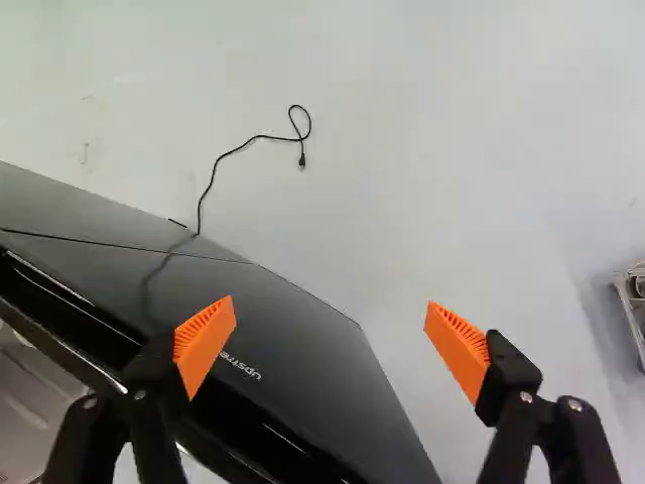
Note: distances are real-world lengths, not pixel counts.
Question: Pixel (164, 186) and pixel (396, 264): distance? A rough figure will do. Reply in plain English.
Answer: It comes to 1038 mm.

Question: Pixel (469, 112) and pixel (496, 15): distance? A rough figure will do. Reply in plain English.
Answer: It comes to 539 mm.

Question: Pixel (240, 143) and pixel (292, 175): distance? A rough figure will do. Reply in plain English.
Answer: It comes to 275 mm.

